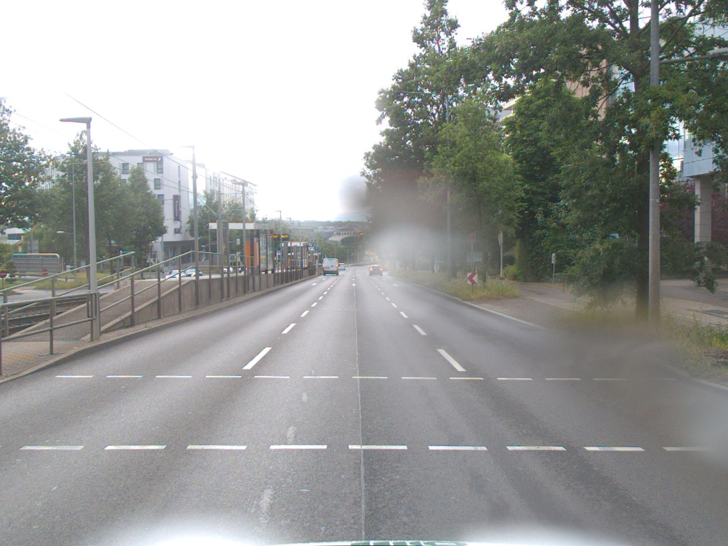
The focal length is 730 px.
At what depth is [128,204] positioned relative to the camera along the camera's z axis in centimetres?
7969

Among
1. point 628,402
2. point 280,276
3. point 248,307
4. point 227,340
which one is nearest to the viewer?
point 628,402

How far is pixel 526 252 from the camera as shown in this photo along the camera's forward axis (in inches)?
2022

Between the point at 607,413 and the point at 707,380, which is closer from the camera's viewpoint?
the point at 607,413

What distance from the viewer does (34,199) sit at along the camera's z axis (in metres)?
50.5

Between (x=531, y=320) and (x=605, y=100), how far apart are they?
21.8 feet

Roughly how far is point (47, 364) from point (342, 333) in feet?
24.3

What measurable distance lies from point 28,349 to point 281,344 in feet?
15.2

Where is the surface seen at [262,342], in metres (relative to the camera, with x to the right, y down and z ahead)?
(-2.09, 1.36, 15.14)

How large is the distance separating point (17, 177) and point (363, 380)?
48106 mm

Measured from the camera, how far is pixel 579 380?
10330 millimetres

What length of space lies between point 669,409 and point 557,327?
10362mm

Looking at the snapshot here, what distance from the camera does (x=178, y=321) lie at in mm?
19386

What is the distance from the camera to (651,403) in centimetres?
849

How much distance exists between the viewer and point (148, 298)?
2018cm

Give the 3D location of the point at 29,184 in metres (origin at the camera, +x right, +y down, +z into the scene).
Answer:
(-24.11, -6.10, 53.18)

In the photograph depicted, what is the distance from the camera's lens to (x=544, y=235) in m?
48.1

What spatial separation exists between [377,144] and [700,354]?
130ft

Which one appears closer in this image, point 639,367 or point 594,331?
point 639,367

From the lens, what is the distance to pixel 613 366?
11.8m

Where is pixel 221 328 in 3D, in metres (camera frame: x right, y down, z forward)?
(-3.57, 1.33, 18.49)

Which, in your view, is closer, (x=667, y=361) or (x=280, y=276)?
(x=667, y=361)

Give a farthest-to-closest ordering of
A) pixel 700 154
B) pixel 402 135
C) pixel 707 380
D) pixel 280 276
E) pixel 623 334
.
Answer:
pixel 280 276, pixel 402 135, pixel 700 154, pixel 623 334, pixel 707 380
